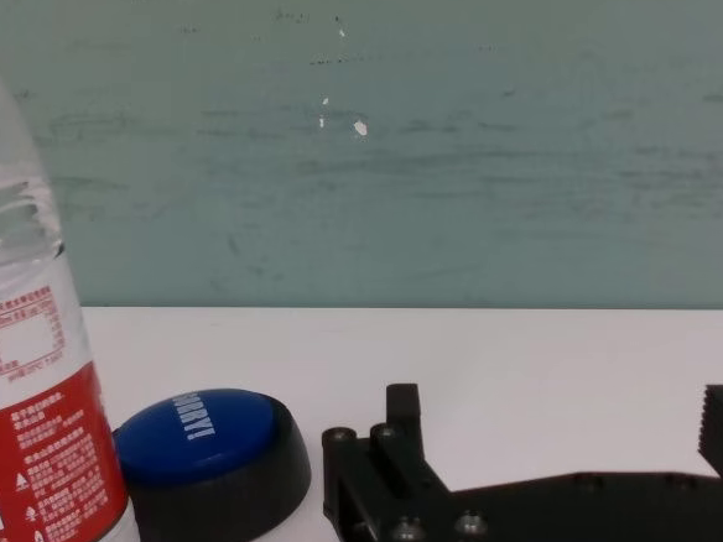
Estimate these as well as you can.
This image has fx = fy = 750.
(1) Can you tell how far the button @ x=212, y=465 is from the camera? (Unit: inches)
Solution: 11.0
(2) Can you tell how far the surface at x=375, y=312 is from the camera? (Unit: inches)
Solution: 20.2
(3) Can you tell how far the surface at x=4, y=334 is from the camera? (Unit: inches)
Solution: 8.1
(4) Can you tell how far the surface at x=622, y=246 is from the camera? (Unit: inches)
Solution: 18.2
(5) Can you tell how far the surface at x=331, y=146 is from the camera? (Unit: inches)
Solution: 19.5
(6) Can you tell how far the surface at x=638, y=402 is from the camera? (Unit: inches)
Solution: 14.1
